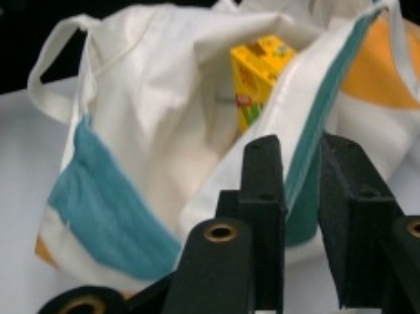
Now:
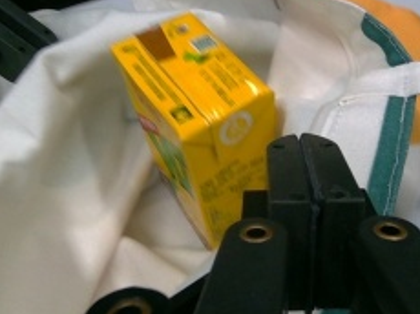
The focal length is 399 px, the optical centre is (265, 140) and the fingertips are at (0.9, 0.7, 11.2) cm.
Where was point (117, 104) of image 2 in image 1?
[213, 88]
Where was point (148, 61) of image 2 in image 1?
[252, 56]
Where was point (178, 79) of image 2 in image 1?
[269, 63]
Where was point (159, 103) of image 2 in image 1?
[261, 72]
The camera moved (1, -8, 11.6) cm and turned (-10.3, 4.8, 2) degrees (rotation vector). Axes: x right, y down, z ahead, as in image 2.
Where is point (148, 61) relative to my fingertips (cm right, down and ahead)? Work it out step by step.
In image 1: (252, 56)
Lens distortion: small
Corrected for the turn = (252, 56) rotated by (10.3, -4.8, -2) degrees = (212, -22)
Shift in y = -22 - 61 = -83 px
Pixels from centre = -22 - 140 = -162 px
Depth = (focal length * move down - pixels from centre * move ahead) / shift = (399 * (-8) - (-162) * 11.6) / (-83) = (-3192 - (-1879.2)) / (-83) = -1312.8 / (-83) = 15.8 cm
Right of the camera = (x - centre x) * depth / focal length = (148 - 265) * 15.8 / 399 = -4.6 cm
Down from the camera = (y - centre y) * depth / focal length = (61 - 140) * 15.8 / 399 = -3.1 cm
Offset = (right, down, depth) - fingertips = (-4.6, -3.1, 15.8) - (0.9, 0.7, 11.2) = (-5.5, -3.8, 4.6) cm
Between the fingers? no
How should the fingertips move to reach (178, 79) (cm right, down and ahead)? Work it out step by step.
In image 1: (269, 63)
Lens distortion: small
Corrected for the turn = (269, 63) rotated by (10.3, -4.8, -2) degrees = (231, -15)
Shift in y = -15 - 79 = -94 px
Pixels from centre = -15 - 140 = -155 px
Depth = (focal length * move down - pixels from centre * move ahead) / shift = (399 * (-8) - (-155) * 11.6) / (-94) = (-3192 - (-1798)) / (-94) = -1394 / (-94) = 14.8 cm
Right of the camera = (x - centre x) * depth / focal length = (178 - 265) * 14.8 / 399 = -3.2 cm
Down from the camera = (y - centre y) * depth / focal length = (79 - 140) * 14.8 / 399 = -2.3 cm
Offset = (right, down, depth) - fingertips = (-3.2, -2.3, 14.8) - (0.9, 0.7, 11.2) = (-4.1, -3.0, 3.6) cm
Between the fingers? no
